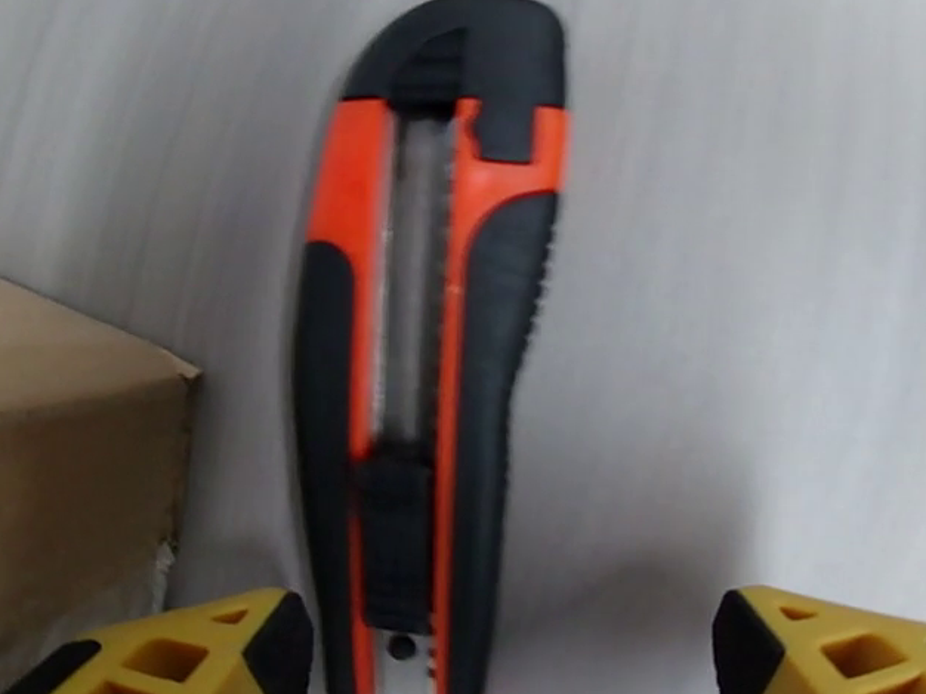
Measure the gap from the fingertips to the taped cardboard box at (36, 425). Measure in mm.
78 mm.

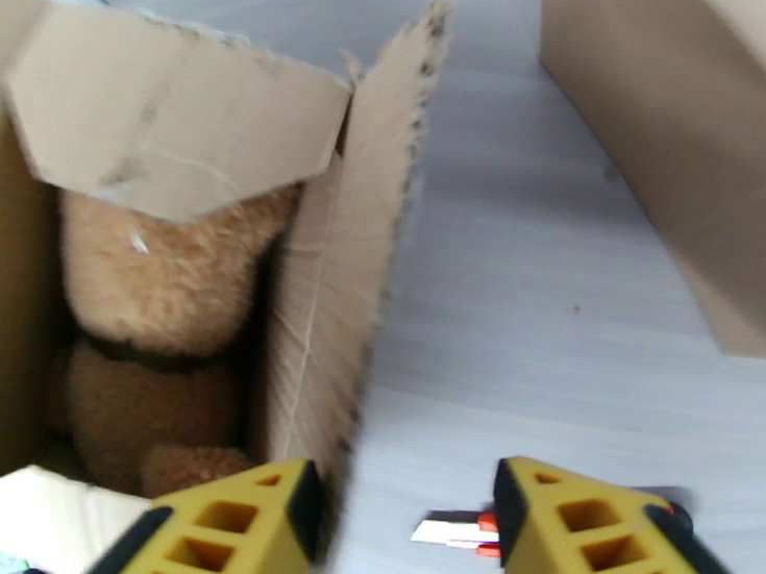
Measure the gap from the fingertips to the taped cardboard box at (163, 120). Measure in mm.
126 mm.

